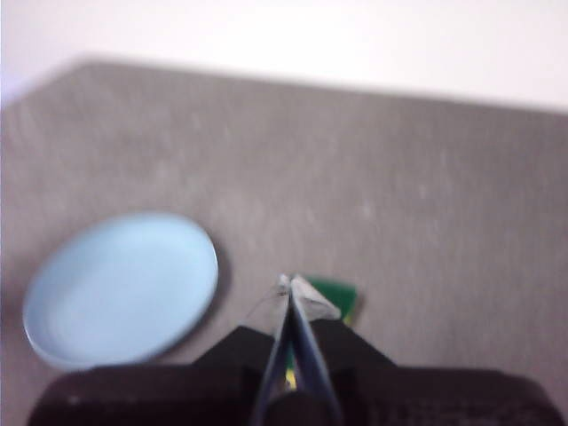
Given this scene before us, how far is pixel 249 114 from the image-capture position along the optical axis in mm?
706

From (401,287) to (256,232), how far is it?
0.613ft

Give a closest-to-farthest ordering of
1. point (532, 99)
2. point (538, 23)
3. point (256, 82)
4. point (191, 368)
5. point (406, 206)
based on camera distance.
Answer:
point (191, 368)
point (406, 206)
point (538, 23)
point (532, 99)
point (256, 82)

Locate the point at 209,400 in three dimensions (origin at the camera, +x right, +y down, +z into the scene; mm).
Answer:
(-11, 25, 53)

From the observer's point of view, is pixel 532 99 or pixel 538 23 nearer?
pixel 538 23

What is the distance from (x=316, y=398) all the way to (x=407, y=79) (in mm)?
732

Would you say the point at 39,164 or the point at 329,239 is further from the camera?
the point at 39,164

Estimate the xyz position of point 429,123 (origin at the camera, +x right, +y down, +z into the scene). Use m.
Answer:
(0.225, -0.143, 0.653)

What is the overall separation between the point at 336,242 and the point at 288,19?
0.464 metres

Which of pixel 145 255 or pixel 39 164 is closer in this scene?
pixel 145 255

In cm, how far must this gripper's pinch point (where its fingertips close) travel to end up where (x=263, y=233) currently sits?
37.0

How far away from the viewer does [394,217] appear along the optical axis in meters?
0.508

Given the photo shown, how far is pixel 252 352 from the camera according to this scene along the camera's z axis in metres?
0.084

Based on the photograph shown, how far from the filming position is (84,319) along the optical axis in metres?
0.419

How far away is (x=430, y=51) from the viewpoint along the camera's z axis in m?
0.681

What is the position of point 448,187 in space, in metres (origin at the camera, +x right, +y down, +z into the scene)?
(0.212, -0.033, 0.541)

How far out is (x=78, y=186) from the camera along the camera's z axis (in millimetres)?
590

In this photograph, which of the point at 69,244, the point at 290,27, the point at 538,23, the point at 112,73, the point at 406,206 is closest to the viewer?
the point at 69,244

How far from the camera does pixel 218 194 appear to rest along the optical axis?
1.833 feet

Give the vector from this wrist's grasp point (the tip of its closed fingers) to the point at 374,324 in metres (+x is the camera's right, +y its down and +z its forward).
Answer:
(0.084, 0.088, 0.272)

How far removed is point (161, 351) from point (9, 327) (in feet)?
0.577

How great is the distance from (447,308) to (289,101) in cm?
47.0

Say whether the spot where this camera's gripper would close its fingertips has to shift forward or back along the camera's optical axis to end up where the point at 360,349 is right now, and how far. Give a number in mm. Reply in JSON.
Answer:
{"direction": "back", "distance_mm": 47}

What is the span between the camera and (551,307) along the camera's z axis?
407 mm

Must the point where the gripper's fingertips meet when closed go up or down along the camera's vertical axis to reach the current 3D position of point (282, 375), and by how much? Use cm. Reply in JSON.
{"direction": "down", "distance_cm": 2.0}

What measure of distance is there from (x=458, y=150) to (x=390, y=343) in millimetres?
338

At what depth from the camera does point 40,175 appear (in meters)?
0.615
